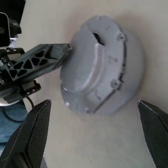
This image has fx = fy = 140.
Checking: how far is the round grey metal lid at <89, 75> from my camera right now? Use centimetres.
I'd say 10 cm.
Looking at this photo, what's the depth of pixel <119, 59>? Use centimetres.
Approximately 9 cm.
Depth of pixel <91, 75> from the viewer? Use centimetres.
Looks like 10 cm.
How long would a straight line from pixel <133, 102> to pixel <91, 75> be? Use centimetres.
Close to 4 cm.
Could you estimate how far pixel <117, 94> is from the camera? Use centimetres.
Somewhere near 10 cm.
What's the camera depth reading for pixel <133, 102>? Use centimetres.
Looks like 12 cm.
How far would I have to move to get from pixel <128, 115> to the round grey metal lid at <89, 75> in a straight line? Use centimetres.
~5 cm
